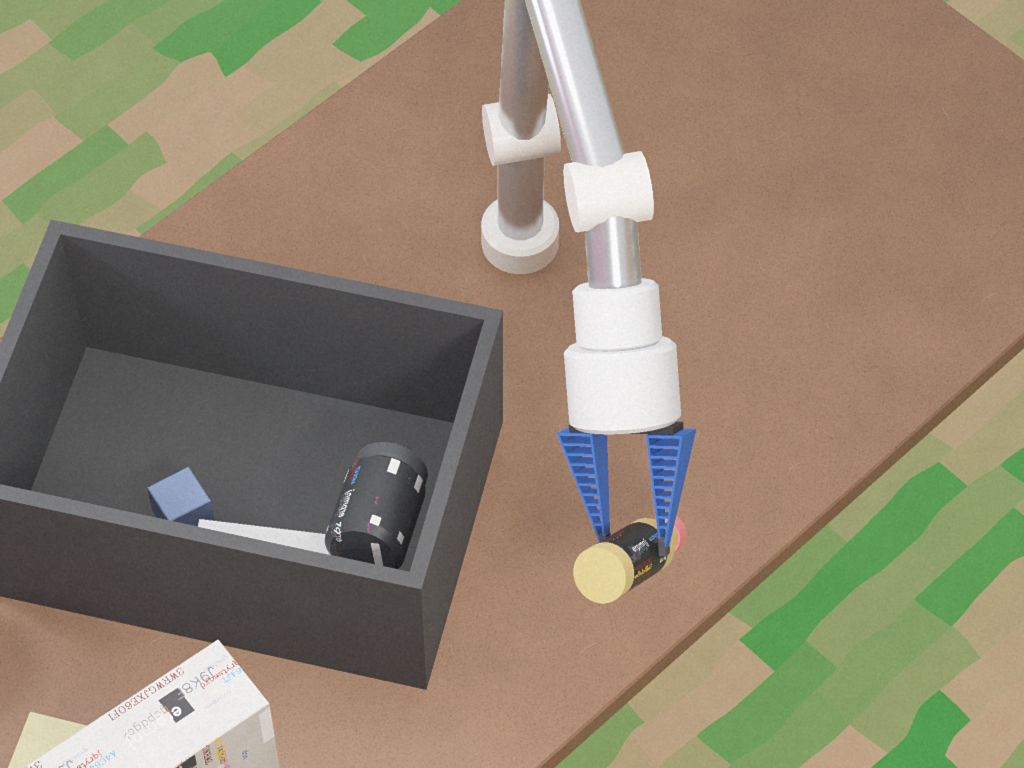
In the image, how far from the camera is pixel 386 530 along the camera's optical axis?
2138mm

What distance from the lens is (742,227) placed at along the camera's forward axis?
2.444 m

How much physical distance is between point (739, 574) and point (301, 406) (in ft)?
1.315

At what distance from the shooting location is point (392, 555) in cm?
214.9

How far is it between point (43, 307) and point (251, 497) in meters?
0.235

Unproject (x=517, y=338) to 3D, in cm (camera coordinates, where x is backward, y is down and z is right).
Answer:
(-237.9, -4.0, 0.5)

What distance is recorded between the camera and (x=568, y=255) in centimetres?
242.7

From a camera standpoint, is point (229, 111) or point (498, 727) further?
point (229, 111)

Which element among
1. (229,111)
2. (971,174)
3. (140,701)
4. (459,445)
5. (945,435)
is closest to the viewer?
(140,701)

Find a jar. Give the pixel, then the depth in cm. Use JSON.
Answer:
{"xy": [378, 506], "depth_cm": 214.8}

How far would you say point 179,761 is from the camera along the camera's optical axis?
192.1cm

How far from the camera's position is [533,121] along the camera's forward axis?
2.245m

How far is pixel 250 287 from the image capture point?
7.307 ft

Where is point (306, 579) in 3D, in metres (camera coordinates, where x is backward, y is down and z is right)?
(-2.085, 0.149, -0.156)

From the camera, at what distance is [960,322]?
2.390m

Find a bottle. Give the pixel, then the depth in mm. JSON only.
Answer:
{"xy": [624, 560], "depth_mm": 2024}

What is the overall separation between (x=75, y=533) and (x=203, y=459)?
0.216 metres

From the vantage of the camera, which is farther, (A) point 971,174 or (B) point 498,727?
(A) point 971,174

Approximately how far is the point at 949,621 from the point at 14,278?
1207mm
